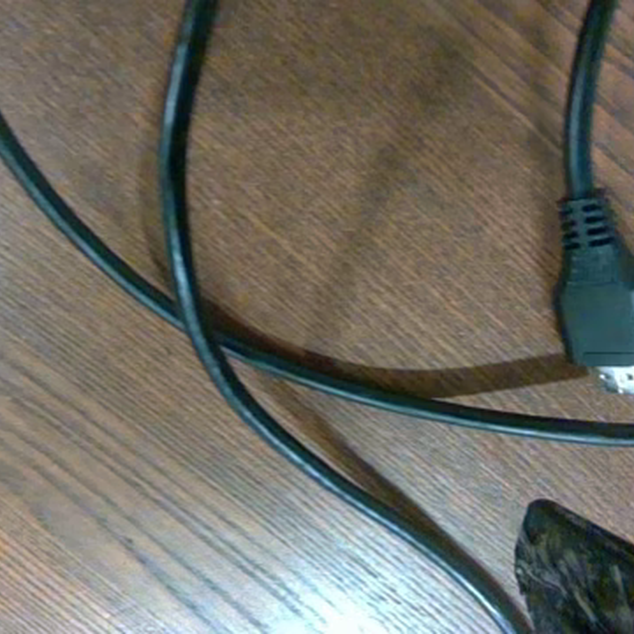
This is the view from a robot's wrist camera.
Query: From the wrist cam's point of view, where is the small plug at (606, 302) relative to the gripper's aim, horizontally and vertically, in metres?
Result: right: 0.085 metres, then up: 0.019 metres
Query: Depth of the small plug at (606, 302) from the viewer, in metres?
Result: 0.133 metres
